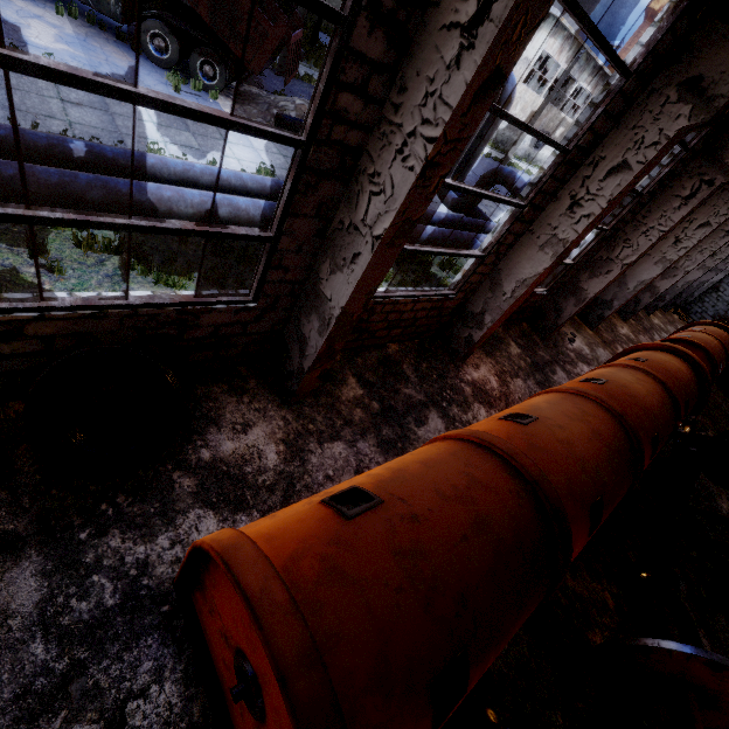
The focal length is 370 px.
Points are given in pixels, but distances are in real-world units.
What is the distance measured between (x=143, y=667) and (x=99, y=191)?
6.41 m

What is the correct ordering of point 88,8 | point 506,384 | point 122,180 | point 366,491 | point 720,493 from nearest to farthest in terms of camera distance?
point 366,491 → point 122,180 → point 506,384 → point 720,493 → point 88,8

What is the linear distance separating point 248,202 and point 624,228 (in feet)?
31.0

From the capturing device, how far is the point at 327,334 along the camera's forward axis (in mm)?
4926

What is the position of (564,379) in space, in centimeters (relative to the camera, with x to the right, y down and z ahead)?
(592, 45, 1099)

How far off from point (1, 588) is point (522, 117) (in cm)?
4693

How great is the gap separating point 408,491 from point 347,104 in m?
3.59

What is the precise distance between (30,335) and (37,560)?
7.08 ft

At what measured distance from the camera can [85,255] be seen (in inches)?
256

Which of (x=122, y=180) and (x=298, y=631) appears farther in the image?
(x=122, y=180)

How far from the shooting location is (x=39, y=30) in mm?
10857

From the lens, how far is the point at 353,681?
84.9 inches

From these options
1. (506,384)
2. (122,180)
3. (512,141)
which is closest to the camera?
(122,180)

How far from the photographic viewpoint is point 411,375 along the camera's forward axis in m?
7.82

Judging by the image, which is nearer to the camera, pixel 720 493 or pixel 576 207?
pixel 576 207

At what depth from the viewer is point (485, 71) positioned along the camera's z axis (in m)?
3.01

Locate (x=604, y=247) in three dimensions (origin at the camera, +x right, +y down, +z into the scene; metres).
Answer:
(6.57, -3.19, 10.22)

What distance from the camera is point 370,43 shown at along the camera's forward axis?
10.4ft

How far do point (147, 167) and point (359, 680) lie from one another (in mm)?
8265

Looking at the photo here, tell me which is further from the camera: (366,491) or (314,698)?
(366,491)

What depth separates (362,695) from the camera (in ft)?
7.07

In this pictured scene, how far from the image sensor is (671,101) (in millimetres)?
5440

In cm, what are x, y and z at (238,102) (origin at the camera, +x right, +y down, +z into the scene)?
(-471, -981, 1417)
